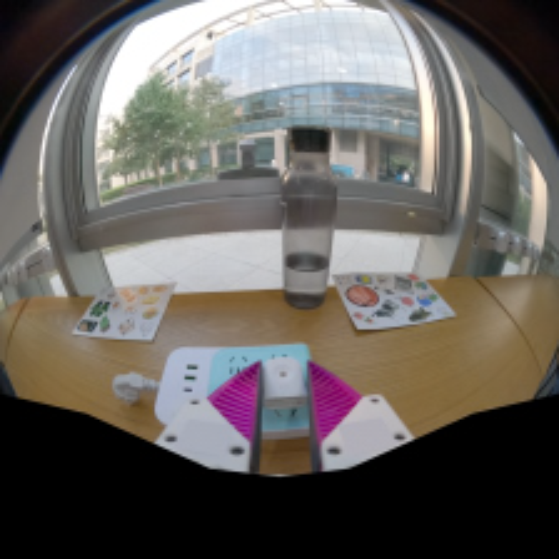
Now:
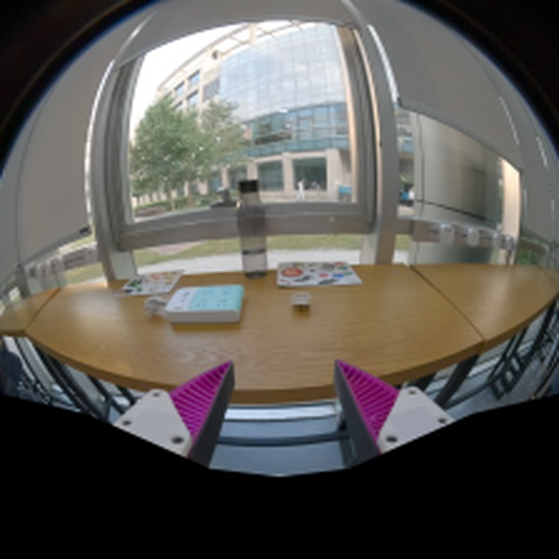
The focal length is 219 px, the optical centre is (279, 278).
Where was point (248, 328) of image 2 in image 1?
hidden
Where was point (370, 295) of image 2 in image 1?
[472, 338]
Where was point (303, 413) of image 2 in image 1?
hidden
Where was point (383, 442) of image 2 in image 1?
on the gripper
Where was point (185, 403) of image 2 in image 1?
on the gripper
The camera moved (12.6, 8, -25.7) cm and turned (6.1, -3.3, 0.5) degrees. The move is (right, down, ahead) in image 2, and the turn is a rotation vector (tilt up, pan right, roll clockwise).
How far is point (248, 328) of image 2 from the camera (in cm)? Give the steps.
Same point in image 1: hidden, so can't triangulate
Depth by eye: about 38.5 cm
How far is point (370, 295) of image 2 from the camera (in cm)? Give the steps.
Same point in image 1: (472, 338)
Lens distortion: too large to triangulate
Depth by eye: about 46.3 cm
